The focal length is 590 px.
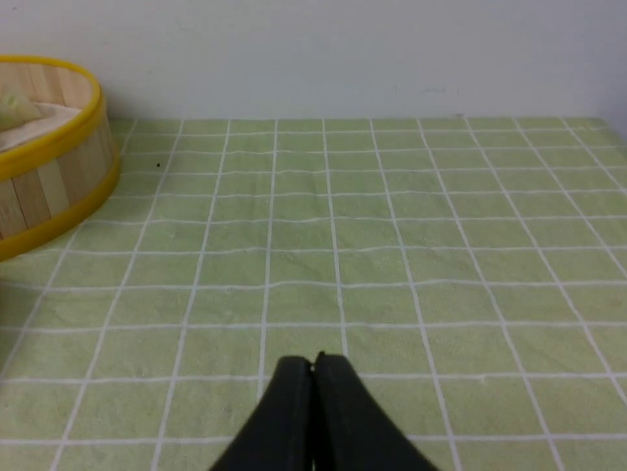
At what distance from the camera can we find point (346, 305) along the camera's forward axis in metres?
0.370

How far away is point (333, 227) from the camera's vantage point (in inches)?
17.46

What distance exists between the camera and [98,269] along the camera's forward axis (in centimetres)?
40.0

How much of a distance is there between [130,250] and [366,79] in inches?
11.94

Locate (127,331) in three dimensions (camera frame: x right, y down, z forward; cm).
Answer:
(-11.2, 5.7, 35.1)

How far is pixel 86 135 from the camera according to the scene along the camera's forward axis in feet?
1.453

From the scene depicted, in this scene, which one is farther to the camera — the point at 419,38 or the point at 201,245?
the point at 419,38

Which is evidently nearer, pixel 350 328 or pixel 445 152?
pixel 350 328

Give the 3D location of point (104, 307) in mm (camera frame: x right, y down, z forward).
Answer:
(-132, 45, 369)

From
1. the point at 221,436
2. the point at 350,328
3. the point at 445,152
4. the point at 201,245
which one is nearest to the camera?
the point at 221,436

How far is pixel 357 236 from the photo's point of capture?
0.435m

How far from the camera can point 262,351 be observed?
33.7cm

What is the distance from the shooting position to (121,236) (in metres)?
0.434

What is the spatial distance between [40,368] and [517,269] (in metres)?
0.304

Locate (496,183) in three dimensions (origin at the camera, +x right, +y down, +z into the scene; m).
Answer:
(0.153, -0.043, 0.503)

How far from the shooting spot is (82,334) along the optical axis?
34.8 cm

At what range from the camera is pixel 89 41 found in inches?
22.33

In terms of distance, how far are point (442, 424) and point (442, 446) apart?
13 millimetres

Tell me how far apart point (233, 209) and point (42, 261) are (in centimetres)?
14.3

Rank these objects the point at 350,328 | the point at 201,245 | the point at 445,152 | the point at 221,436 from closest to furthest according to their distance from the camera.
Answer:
1. the point at 221,436
2. the point at 350,328
3. the point at 201,245
4. the point at 445,152

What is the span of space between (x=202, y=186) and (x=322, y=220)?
0.372 ft

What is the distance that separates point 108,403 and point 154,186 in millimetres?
233

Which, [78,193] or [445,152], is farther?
[445,152]
